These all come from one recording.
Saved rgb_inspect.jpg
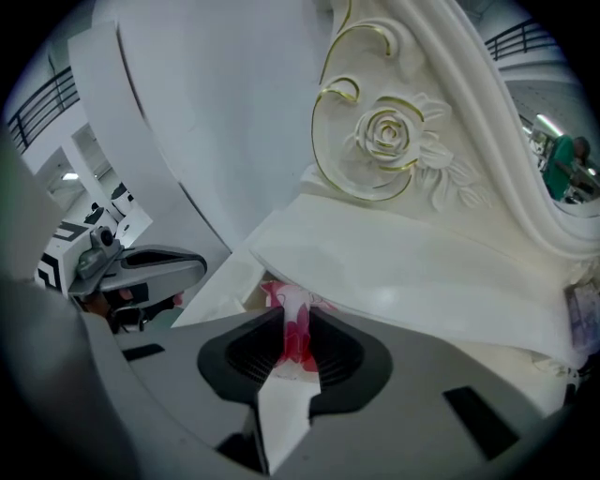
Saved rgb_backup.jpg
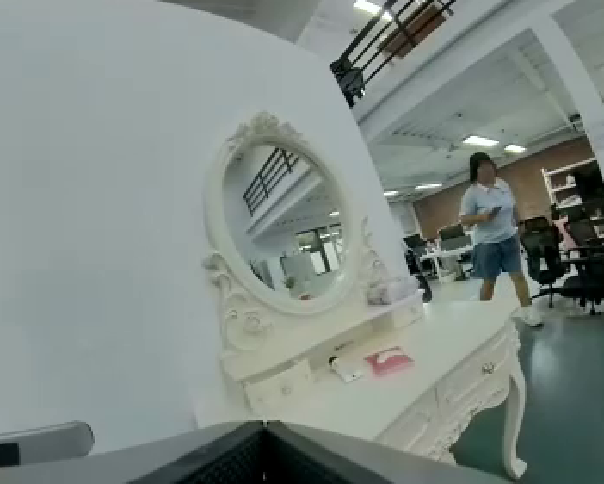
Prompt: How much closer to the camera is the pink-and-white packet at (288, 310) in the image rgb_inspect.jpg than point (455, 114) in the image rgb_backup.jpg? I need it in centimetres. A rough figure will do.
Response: 326 centimeters

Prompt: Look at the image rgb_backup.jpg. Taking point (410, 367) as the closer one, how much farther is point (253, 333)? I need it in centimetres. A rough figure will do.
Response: about 16 centimeters

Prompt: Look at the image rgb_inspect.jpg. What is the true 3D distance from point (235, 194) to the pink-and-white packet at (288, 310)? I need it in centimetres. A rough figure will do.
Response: about 40 centimeters

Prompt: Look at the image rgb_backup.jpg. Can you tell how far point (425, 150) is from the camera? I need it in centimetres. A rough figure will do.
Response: about 427 centimeters

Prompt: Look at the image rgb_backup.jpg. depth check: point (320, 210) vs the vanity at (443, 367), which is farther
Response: point (320, 210)

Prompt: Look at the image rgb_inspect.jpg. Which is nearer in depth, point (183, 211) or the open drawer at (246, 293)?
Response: the open drawer at (246, 293)

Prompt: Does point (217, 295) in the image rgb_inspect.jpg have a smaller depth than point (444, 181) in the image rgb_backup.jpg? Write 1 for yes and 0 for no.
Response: 1

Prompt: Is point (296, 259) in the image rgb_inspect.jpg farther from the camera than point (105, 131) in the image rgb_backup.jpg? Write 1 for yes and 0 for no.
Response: 0

